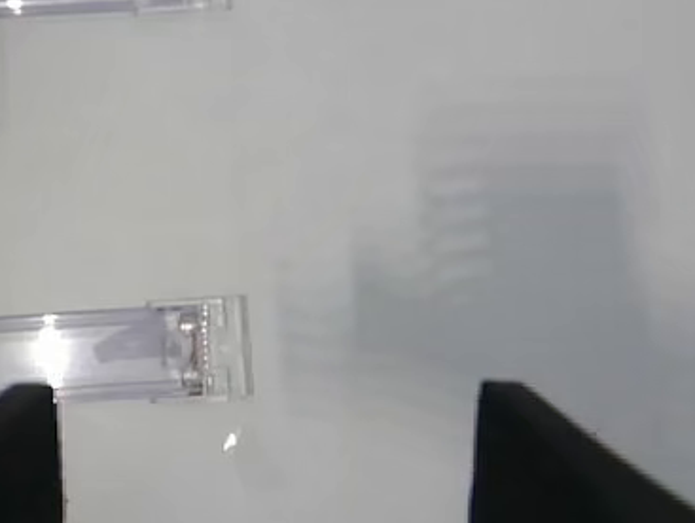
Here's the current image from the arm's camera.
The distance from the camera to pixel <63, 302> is 344 mm.
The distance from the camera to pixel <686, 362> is 362 mm.
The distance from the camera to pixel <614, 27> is 360 mm.
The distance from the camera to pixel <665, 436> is 361 mm.
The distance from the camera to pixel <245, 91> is 350 mm.
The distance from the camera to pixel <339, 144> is 352 mm.
